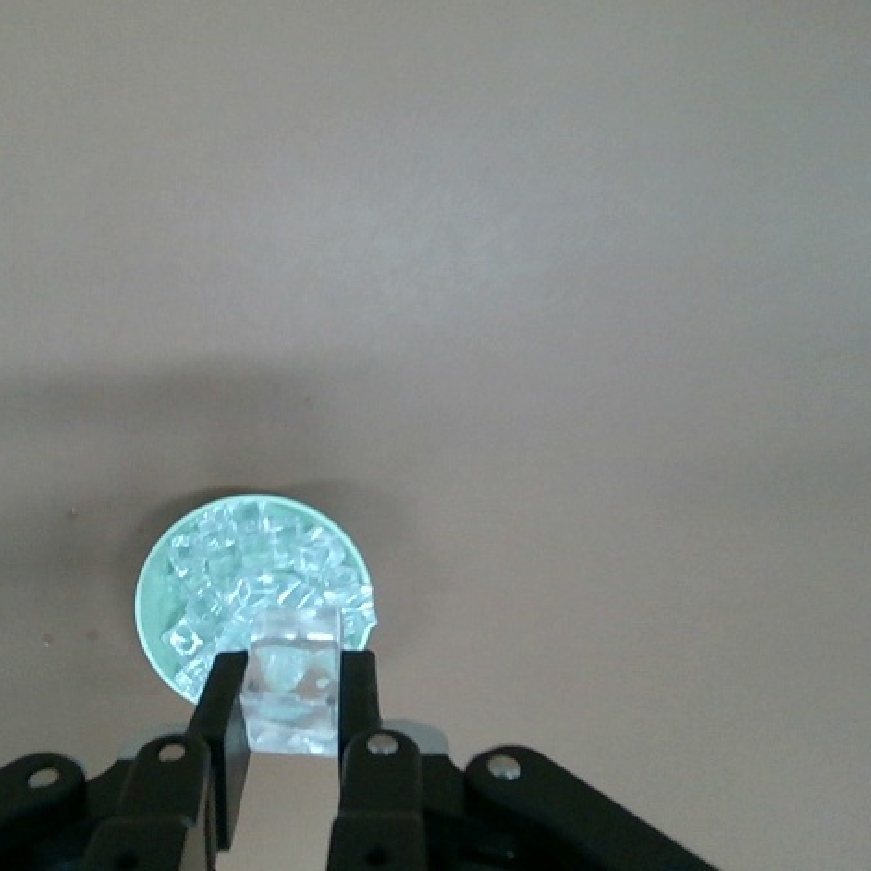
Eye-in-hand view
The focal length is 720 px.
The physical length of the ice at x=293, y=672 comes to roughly 0.03 metres.
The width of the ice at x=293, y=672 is 0.02 metres.
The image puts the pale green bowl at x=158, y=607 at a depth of 0.41 metres.
